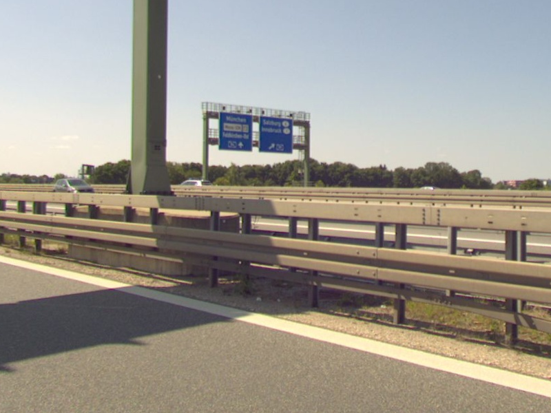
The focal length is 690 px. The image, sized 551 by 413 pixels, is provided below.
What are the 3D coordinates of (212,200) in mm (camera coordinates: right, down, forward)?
(-846, -88, 9276)

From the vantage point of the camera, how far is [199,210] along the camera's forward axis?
9.46 metres

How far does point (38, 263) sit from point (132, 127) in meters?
2.76

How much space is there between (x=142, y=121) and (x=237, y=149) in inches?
2653

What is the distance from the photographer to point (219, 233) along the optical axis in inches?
344

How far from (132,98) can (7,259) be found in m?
3.69

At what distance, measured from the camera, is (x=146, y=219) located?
1120cm

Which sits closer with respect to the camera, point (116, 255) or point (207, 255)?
point (207, 255)

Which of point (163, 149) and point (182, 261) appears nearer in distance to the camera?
point (182, 261)

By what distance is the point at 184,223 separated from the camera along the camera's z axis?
1070cm

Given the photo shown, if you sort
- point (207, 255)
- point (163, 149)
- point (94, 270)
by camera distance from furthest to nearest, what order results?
point (163, 149), point (94, 270), point (207, 255)

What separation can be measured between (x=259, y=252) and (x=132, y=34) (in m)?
6.09

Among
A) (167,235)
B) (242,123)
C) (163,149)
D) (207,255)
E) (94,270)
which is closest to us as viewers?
(207,255)

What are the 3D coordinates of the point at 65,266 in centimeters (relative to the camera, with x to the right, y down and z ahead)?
(-361, 98, 1234)

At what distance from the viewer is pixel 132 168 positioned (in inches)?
495

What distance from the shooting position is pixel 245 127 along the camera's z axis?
80.1m

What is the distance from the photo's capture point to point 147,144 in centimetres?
1229

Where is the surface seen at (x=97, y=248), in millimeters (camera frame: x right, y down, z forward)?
(-3039, 679, 12182)

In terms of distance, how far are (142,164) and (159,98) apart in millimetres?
1186

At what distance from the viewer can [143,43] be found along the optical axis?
40.4ft

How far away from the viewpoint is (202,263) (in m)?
9.70

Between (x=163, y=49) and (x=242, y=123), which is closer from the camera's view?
(x=163, y=49)

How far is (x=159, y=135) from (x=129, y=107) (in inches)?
30.1
